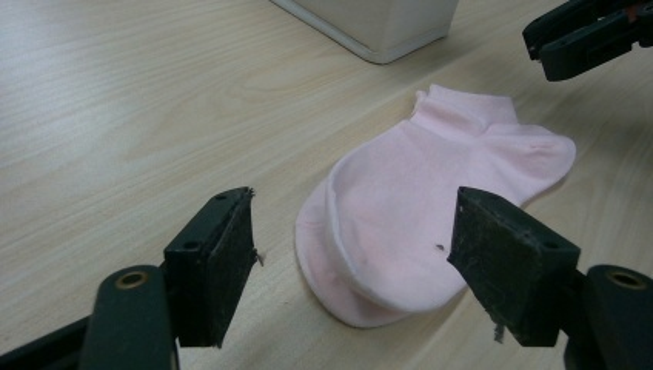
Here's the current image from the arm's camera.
Measured point to point, the surface at (x=416, y=295) and the surface at (x=439, y=80) are 18 centimetres apart.
The straight-line distance between the surface at (x=612, y=276) and the surface at (x=62, y=104) is 25 centimetres.
Seen from the camera, the surface at (x=416, y=295) lies at a depth of 15 centimetres.
The camera depth at the surface at (x=330, y=233) is 15 centimetres.
The distance between the lens and the surface at (x=62, y=104) is 19 centimetres.
The distance from the camera to the surface at (x=612, y=276) comes out to 6 centimetres.
When the surface at (x=324, y=176) and the surface at (x=439, y=80) are compared by camera distance, the farther is the surface at (x=439, y=80).
The depth of the surface at (x=405, y=318) is 14 centimetres.
